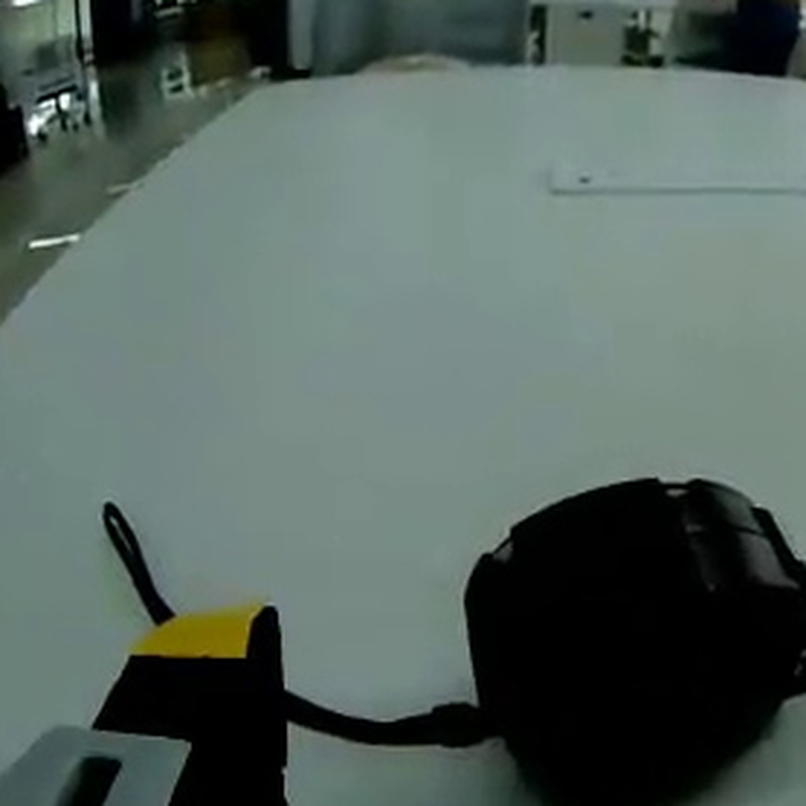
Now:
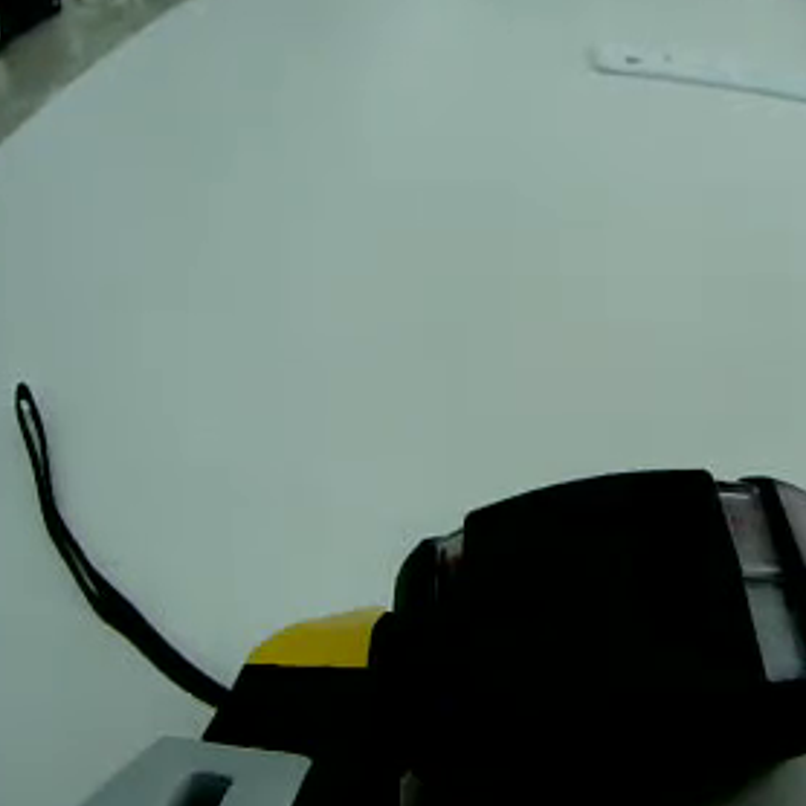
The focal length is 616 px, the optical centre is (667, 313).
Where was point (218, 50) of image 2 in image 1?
[210, 204]
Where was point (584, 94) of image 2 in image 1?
[551, 215]
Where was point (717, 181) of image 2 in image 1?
[679, 279]
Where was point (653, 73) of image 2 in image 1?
[610, 186]
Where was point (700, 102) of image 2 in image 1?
[655, 208]
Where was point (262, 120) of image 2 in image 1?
[268, 270]
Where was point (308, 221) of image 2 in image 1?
[332, 359]
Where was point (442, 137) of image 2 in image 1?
[433, 272]
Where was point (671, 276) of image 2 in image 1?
[650, 369]
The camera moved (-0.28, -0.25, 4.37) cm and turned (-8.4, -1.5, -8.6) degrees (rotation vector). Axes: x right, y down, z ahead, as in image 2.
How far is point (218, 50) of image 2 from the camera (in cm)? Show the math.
In image 1: (210, 204)
Lens distortion: too large to triangulate
Depth ≈ 35.5 cm
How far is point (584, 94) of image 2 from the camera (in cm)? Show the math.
In image 1: (551, 215)
Lens distortion: too large to triangulate
Depth ≈ 38.1 cm
